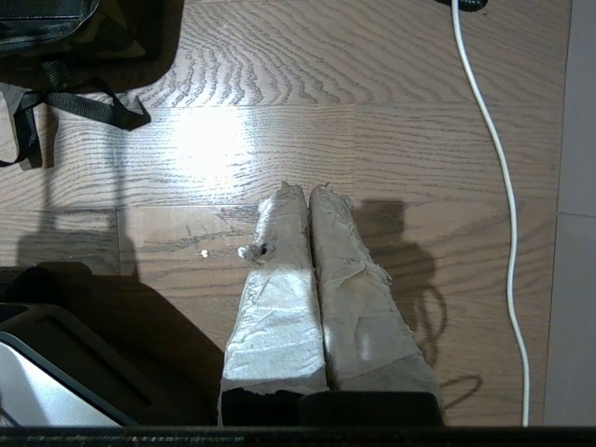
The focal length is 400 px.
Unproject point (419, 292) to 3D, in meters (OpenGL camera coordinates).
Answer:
(0.168, -0.097, -0.570)

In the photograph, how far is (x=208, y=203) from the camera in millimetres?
543

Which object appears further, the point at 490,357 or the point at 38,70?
the point at 490,357

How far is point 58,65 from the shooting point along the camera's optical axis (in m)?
0.42

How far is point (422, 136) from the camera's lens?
1.785 ft

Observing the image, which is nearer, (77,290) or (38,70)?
(38,70)

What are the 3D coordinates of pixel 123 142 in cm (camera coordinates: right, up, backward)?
(-23.7, 11.0, -52.8)

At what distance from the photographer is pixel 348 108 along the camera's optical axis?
21.11 inches

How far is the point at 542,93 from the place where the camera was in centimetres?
54.4

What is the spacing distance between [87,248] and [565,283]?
0.65 m

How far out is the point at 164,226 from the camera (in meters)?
0.54

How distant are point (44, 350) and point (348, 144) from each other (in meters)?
0.41

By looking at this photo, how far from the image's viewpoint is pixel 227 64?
1.713ft

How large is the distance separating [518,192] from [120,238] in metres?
0.55

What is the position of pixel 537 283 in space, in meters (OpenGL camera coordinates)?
(0.334, -0.084, -0.577)

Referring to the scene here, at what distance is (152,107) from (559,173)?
21.78 inches

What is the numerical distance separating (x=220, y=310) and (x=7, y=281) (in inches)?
10.36

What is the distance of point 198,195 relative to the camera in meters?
0.54

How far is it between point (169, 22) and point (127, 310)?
395 mm

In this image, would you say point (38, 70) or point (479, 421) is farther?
point (479, 421)

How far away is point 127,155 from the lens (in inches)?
20.86
